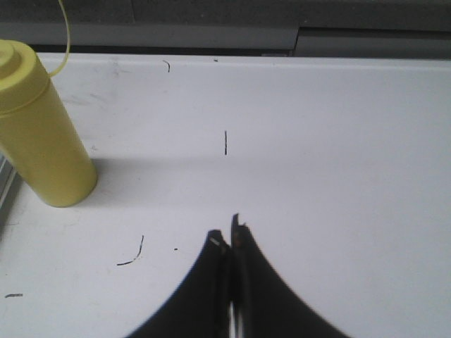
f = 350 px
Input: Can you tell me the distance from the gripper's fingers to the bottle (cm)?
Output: 23.1
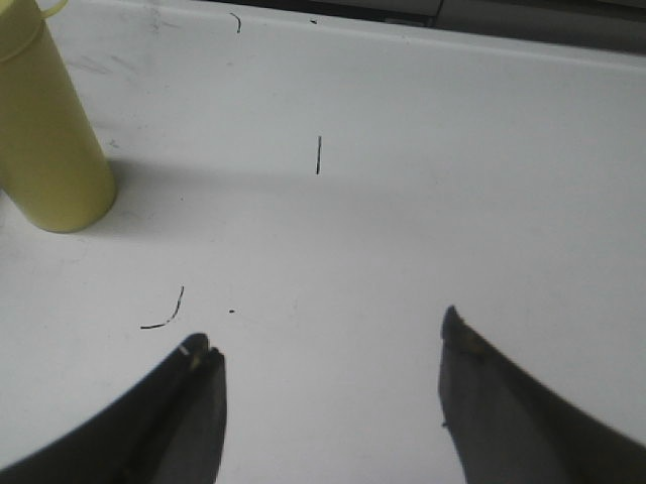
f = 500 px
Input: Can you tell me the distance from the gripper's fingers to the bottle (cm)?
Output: 24.6
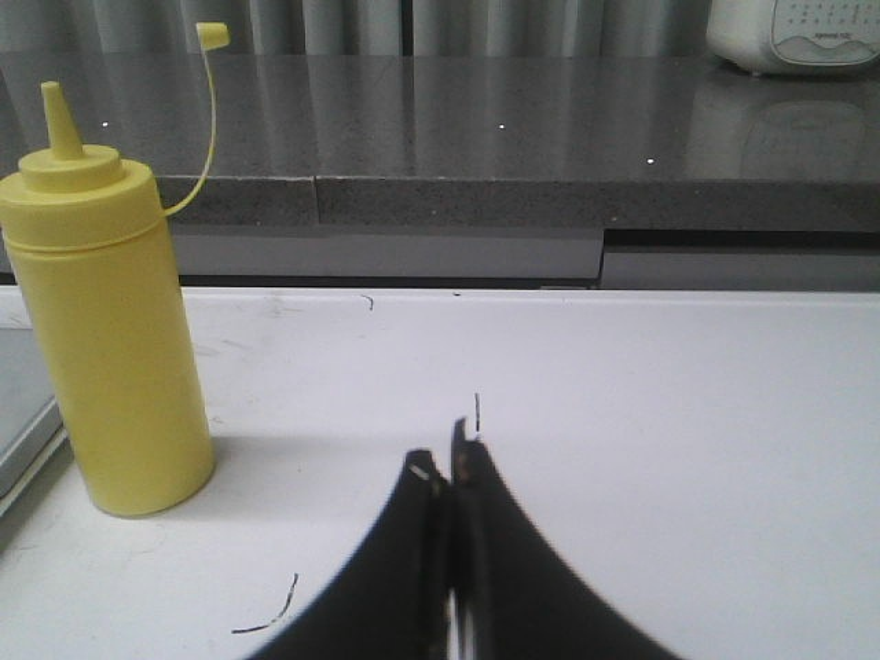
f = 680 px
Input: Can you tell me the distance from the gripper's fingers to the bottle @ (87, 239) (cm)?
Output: 21.7
